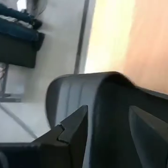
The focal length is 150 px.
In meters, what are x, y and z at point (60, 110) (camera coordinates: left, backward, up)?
(0.027, -0.174, -0.029)

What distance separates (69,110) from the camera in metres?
0.158

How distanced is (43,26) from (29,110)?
1.346 m

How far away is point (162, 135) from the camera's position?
0.061 metres

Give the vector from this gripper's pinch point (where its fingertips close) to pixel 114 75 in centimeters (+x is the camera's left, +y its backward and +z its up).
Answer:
(-1.1, -3.1, 2.9)

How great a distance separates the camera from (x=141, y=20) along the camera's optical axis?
173 mm

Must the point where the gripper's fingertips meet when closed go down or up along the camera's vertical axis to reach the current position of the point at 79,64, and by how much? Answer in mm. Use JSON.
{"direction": "up", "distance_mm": 239}

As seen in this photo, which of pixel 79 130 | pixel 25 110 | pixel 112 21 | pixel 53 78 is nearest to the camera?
pixel 79 130

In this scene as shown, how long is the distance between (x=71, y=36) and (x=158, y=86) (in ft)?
5.978

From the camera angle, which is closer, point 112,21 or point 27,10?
point 112,21

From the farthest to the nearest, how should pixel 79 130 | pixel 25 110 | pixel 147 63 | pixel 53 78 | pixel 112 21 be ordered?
pixel 25 110 > pixel 53 78 > pixel 112 21 > pixel 147 63 > pixel 79 130

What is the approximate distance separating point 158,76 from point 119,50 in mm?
61

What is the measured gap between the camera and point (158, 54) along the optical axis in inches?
6.07

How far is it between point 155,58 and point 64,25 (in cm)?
198.8

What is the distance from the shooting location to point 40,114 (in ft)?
7.212

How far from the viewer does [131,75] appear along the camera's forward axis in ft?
0.574

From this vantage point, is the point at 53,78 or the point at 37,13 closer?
the point at 53,78

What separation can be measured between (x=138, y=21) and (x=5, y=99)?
2904 mm

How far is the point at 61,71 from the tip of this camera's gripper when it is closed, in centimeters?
186.3

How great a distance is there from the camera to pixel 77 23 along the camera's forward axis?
179.8cm

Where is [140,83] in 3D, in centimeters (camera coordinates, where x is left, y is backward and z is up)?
(-6.3, -16.6, 0.0)

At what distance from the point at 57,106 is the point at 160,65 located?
0.122m

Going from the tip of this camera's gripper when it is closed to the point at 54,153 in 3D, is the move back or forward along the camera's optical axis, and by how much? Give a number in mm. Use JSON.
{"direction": "back", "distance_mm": 66}

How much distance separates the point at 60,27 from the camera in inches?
81.08

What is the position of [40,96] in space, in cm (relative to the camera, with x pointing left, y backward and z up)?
(63.2, -225.6, -18.1)

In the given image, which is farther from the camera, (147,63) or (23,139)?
(23,139)

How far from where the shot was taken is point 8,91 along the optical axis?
318.2 centimetres
